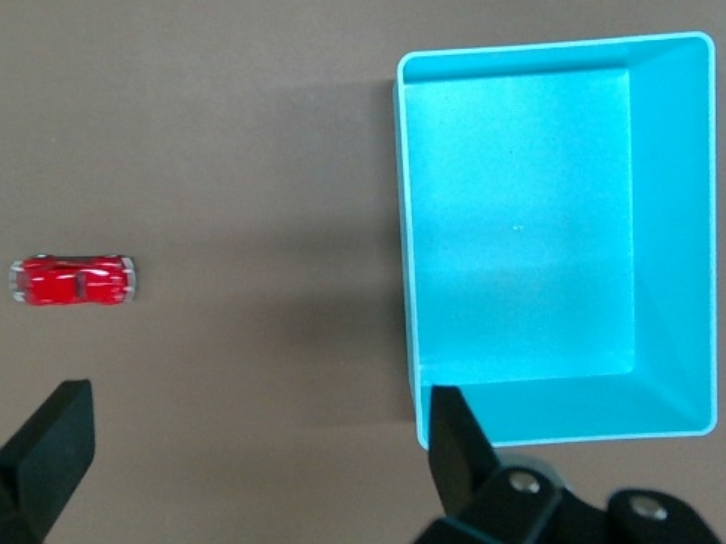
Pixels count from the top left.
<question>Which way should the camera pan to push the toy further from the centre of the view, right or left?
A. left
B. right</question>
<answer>B</answer>
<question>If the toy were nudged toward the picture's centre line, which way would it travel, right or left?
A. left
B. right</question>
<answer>B</answer>
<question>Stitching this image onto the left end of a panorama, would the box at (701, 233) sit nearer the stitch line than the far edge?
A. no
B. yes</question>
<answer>B</answer>
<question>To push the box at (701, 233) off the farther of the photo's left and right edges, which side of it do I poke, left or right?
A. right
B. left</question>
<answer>A</answer>
